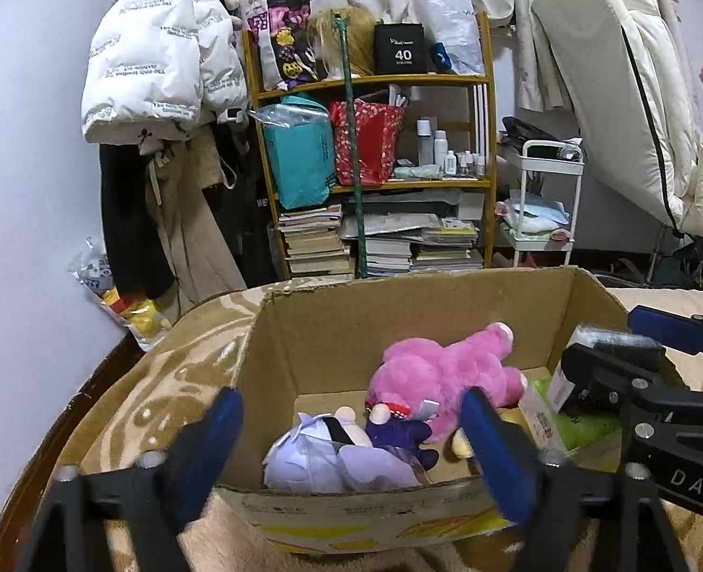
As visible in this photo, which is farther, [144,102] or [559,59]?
[559,59]

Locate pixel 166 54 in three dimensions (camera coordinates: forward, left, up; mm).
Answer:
(499, 400, 511)

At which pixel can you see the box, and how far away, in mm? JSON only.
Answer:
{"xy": [356, 510], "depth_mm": 106}

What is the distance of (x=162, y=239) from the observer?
0.860 m

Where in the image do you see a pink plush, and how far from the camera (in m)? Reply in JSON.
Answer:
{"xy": [444, 376], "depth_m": 0.208}

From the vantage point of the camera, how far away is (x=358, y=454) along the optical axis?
148 mm

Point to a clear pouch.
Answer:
(324, 459)

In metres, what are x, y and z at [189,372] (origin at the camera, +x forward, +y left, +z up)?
(0.332, 0.184, -0.096)

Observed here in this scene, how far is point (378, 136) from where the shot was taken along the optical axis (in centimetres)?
86.9

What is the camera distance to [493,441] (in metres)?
0.078

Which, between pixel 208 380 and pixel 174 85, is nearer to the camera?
pixel 208 380

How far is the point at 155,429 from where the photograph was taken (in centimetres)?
26.2

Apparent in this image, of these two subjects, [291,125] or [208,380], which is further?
[291,125]

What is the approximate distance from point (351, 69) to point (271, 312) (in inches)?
34.95

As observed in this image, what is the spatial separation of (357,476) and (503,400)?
124 millimetres

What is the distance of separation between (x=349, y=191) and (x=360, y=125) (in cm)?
21.2

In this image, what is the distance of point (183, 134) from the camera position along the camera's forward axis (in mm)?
769

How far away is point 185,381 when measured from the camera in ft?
1.052

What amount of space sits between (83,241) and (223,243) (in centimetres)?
49.5

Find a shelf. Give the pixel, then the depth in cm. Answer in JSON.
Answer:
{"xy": [413, 184], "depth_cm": 93.5}

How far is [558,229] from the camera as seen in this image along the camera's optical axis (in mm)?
806
